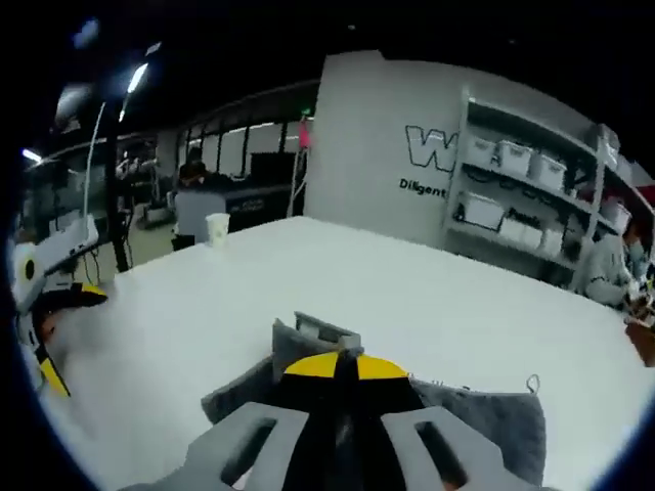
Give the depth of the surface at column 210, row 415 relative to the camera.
~5.8 inches.
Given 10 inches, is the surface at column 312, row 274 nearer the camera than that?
Nope.
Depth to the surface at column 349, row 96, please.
~80.4 inches.
